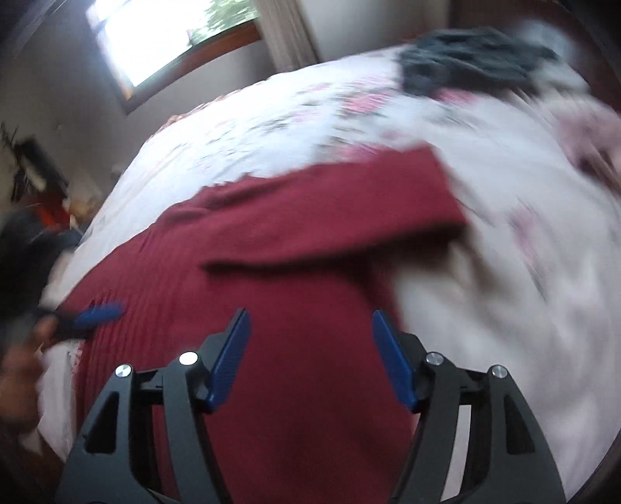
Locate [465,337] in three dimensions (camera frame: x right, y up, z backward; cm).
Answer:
(12.0, -6.4, -15.2)

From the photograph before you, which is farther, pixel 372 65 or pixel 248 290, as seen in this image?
pixel 372 65

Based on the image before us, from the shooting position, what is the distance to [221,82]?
55.75 inches

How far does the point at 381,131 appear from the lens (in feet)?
1.198

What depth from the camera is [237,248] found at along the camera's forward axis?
29.0cm

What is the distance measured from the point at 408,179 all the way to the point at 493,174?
127 mm

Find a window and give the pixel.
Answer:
[163,35]

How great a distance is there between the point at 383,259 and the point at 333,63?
45.01 inches

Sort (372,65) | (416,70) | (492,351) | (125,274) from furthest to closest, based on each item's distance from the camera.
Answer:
1. (372,65)
2. (416,70)
3. (125,274)
4. (492,351)

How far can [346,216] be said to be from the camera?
0.256 meters

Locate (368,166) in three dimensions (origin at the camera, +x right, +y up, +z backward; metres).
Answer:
(0.077, 0.120, -0.302)

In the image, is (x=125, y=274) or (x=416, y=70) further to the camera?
(x=416, y=70)

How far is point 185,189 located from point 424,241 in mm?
539

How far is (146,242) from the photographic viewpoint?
39.0 cm

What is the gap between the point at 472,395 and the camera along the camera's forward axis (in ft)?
0.199

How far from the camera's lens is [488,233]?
0.192 meters

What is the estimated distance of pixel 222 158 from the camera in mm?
553

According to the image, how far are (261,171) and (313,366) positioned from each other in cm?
36.0
